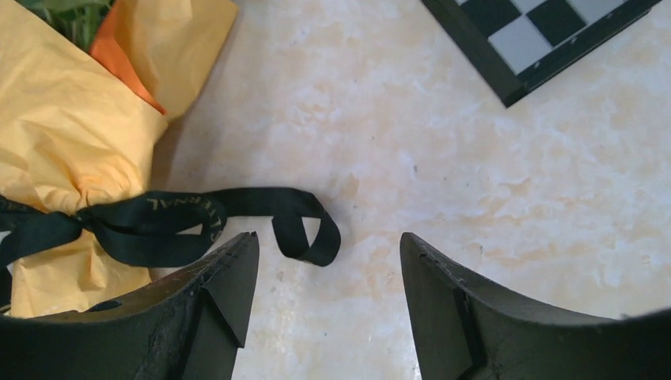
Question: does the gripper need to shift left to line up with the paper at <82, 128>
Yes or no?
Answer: Yes.

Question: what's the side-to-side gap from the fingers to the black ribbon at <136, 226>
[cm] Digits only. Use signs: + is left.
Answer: 13.1

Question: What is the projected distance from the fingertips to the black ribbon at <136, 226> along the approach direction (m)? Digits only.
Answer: 0.051

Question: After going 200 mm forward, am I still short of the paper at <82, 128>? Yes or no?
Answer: No.

